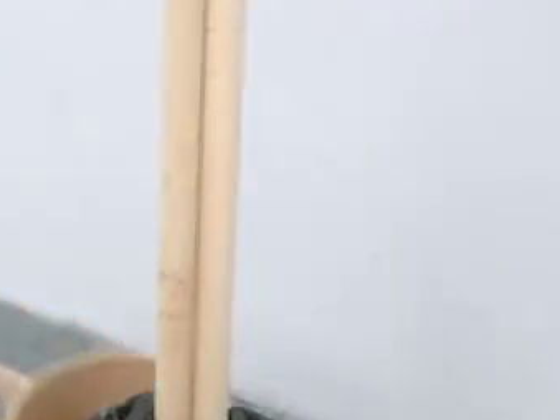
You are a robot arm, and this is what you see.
Quick one: depth of the spot at (319, 45)? Report lengths in centimeters. Just the number.
Answer:
45.7
Could you figure out which of the spot at (529, 131) and the spot at (222, 205) is farther away?
Answer:
spot at (529, 131)
I'd like to know the distance between the spot at (319, 45) and the spot at (260, 240). Report lengths in centimeters. Just the number.
Answer:
14.3
Can you tell how much farther the camera is from the spot at (473, 291) than from the spot at (213, 81)? Report lengths in centimeters. Just the number.
Answer:
40.8
Is the spot at (52, 62) out past 30 cm from the camera?
Answer:
yes
need distance the spot at (473, 291) to the spot at (52, 62)
Report lengths in centimeters. Just the number.
Answer:
32.0
Give the depth of the spot at (260, 240) relative to the camera. Report lengths in centimeters. Just the number.
Answer:
52.8
